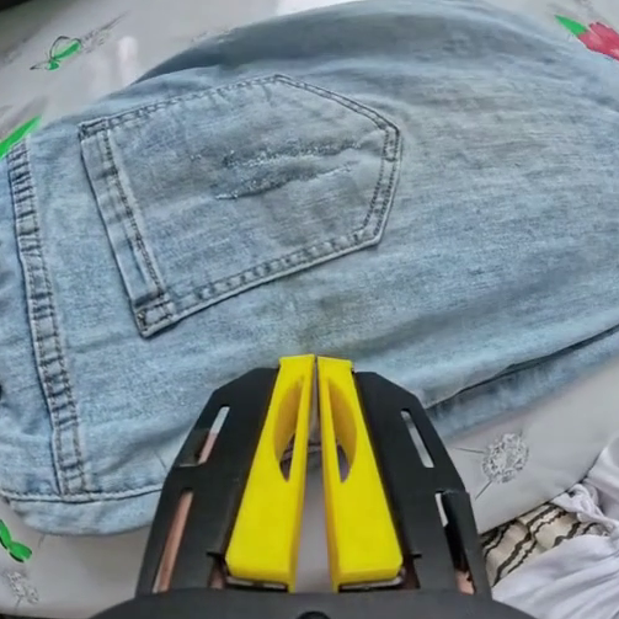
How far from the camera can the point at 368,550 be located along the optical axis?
5.8cm

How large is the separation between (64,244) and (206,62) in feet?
0.455

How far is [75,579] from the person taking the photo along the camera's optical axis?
0.500ft

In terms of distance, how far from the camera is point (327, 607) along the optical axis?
0.042 m

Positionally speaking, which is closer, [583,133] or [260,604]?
[260,604]

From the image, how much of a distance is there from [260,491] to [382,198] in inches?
6.07

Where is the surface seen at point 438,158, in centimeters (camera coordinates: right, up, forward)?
(7.4, 9.1, 18.8)

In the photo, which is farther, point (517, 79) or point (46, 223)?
point (517, 79)

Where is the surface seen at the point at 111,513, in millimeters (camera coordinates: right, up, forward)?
(-92, -89, 125)

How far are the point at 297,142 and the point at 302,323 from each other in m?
0.098

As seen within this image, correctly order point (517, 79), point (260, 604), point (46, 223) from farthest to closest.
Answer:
point (517, 79)
point (46, 223)
point (260, 604)

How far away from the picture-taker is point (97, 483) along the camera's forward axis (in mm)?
128

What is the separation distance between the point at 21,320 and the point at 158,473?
0.328 feet

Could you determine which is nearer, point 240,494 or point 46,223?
point 240,494

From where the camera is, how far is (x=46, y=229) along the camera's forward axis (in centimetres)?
15.1

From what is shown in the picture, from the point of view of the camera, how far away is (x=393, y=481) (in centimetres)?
7.3

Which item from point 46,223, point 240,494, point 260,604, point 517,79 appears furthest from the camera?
point 517,79

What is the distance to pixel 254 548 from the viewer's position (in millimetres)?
58

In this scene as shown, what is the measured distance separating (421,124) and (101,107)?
192mm

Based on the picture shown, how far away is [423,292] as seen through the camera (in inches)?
6.62

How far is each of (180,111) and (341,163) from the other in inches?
3.78

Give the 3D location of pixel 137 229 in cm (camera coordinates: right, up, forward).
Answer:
(-8.5, 4.2, 16.1)

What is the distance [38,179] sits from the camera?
0.512 feet
